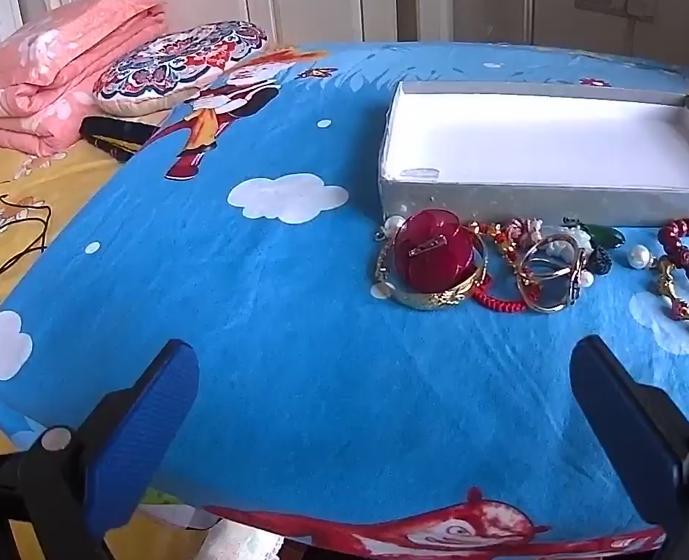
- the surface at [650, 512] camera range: 6.2 centimetres.
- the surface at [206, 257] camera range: 27.7 centimetres.
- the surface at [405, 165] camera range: 32.1 centimetres.
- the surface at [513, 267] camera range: 23.2 centimetres.
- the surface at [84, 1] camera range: 94.9 centimetres.
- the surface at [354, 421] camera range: 18.7 centimetres.
